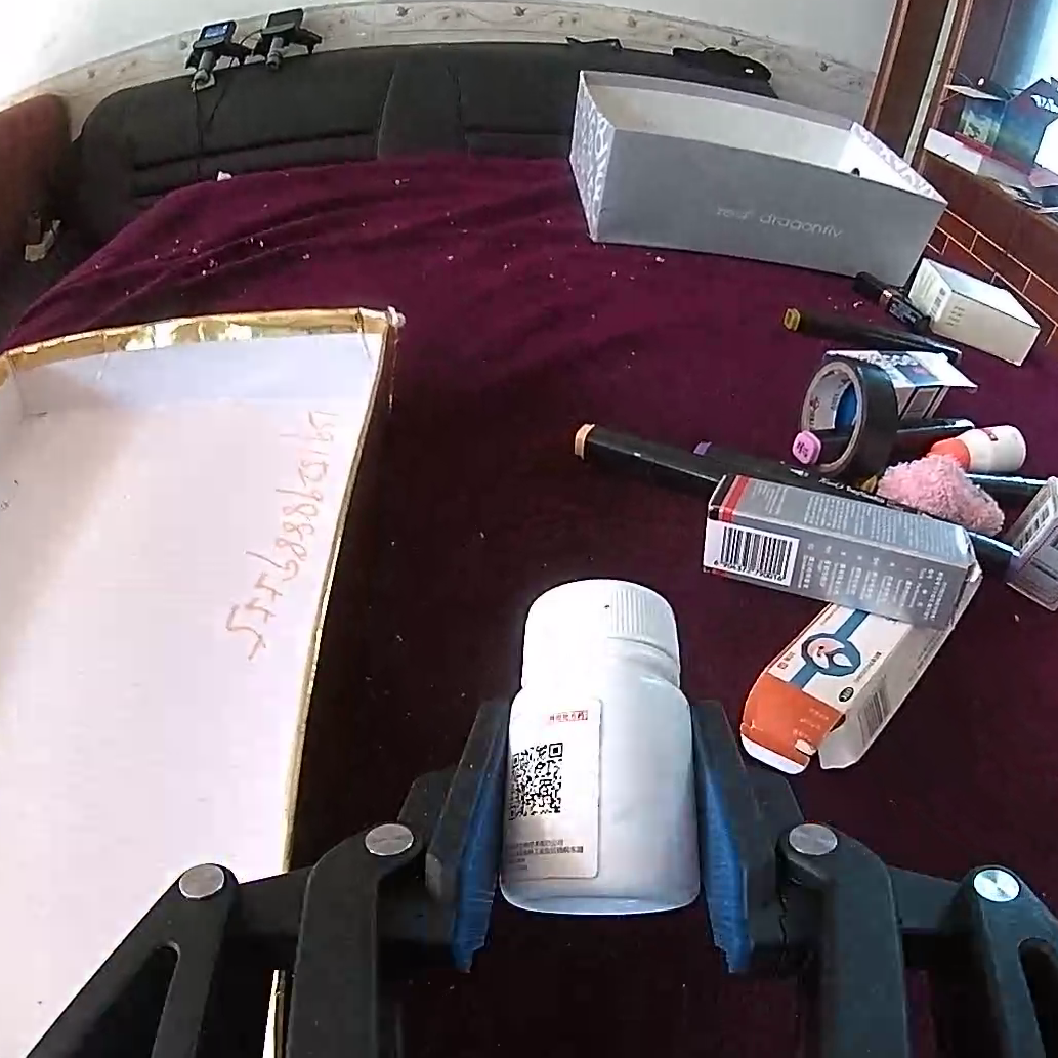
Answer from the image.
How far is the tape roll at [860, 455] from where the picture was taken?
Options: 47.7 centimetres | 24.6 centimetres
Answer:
24.6 centimetres
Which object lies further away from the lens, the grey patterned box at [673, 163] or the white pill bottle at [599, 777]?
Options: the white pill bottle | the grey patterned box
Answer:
the grey patterned box
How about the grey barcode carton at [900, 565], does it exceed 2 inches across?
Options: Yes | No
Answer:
No
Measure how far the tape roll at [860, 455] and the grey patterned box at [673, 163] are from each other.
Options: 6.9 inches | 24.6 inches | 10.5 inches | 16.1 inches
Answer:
10.5 inches
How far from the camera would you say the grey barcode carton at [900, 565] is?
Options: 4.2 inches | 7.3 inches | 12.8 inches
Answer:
7.3 inches
